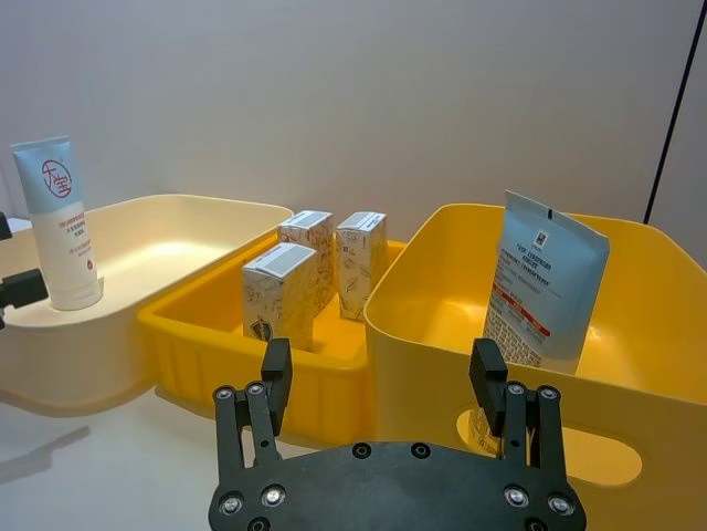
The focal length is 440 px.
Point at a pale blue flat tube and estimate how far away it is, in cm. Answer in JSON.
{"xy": [544, 282], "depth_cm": 20.6}
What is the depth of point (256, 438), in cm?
13.2
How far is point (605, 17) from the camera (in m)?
0.391
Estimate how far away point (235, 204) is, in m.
0.597
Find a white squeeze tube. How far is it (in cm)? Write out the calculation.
Location: (55, 221)
Edges: (39, 141), (77, 309)
Size in the image = sqrt((77 - 39)**2 + (309 - 141)**2) = 172 px
True size ~ 17.5 cm
Distance = focal length * true size / size in the image = 440 * 17.5 / 172 = 44.8 cm
